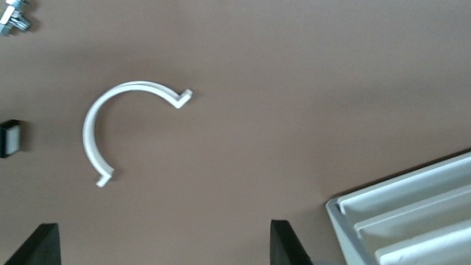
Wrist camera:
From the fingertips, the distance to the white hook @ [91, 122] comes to 37.8 centimeters.
